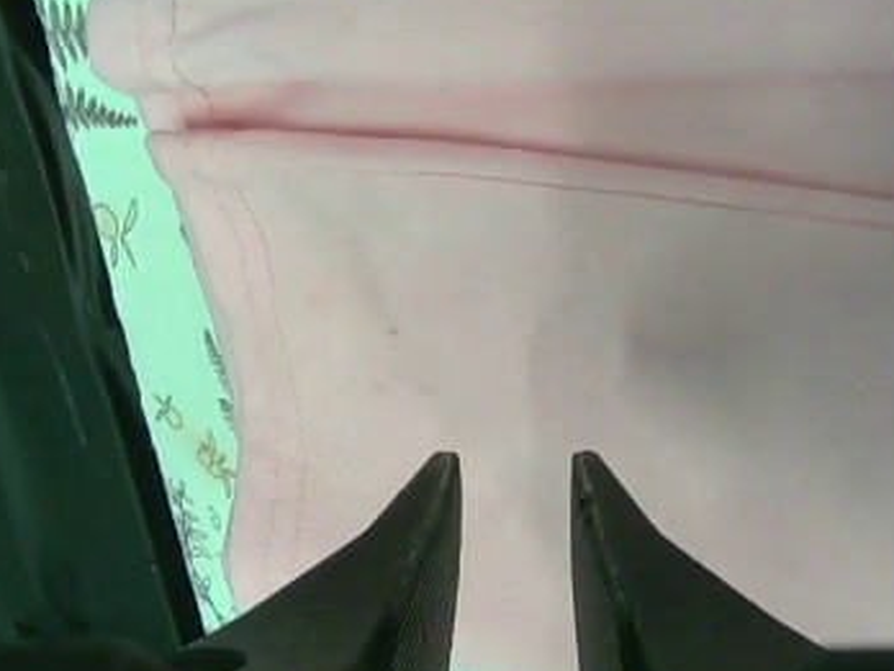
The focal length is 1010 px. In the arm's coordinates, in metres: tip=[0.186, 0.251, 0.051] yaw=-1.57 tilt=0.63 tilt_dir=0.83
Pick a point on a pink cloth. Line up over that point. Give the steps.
Pink cloth: pixel (825, 104)
Spot straight below the gripper: (624, 362)
Error right in the picture ≈ 0.030 m
Error up in the picture ≈ 0.050 m
Picture right, in the arm's axes = (cos(yaw), sin(yaw)) = (cos(-1.57), sin(-1.57)) = (0.001, -1.000)
Picture up, in the arm's axes = (-sin(yaw), cos(yaw)) = (1.000, 0.001)
Move = error right × picture right + error up × picture up = 0.030 × (0.001, -1.000) + 0.050 × (1.000, 0.001) = (0.050, -0.030) m
Target = tip + move = (0.186, 0.251) + (0.050, -0.030) = (0.236, 0.221) m
Length of the move = √(0.050² + (-0.030)²) = 0.058 m
Lined up already (within 0.02 m)? 0.058 ≥ 0.02, so no
